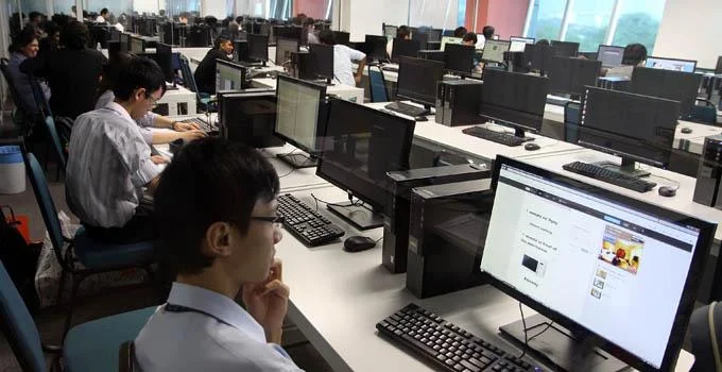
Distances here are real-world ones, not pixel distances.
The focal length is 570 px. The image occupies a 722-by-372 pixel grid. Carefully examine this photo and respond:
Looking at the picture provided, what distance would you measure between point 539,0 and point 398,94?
8.80 meters

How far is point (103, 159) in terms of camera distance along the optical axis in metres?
2.30

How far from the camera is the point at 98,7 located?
577 inches

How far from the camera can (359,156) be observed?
2158 millimetres

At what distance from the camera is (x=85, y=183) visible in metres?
2.31

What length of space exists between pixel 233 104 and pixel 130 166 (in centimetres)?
79

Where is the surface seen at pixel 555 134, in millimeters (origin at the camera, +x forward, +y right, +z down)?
(4766, 1637, -433)

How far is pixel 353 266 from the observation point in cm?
179

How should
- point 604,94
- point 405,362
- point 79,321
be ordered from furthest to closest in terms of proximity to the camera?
point 604,94, point 79,321, point 405,362

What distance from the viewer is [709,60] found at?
7867mm

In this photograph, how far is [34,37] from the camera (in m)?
5.54

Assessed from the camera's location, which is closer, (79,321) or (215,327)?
(215,327)

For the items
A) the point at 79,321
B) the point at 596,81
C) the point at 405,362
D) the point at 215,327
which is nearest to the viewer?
the point at 215,327

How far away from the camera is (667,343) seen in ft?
3.54

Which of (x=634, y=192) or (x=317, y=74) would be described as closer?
(x=634, y=192)

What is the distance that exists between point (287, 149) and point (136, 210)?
0.96 metres

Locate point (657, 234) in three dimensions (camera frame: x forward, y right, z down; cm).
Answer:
(109, 57, 9)

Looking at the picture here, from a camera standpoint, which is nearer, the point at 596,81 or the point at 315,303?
the point at 315,303

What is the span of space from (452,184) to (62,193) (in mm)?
3659

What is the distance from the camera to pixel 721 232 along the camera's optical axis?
2.23 metres

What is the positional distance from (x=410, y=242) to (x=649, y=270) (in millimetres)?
671

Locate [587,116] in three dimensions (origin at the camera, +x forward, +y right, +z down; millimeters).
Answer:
(3344, 1337, -410)

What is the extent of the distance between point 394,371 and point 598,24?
36.5ft
